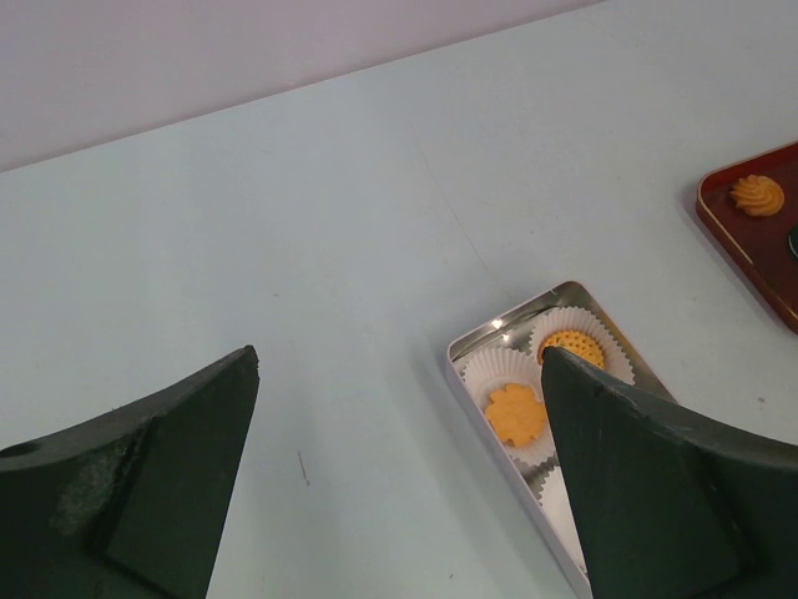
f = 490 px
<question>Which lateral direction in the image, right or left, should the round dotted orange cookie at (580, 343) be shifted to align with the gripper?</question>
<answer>left</answer>
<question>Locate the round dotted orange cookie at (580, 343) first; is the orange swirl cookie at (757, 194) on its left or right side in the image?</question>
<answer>right</answer>
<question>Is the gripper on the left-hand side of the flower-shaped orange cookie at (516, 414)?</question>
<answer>yes</answer>
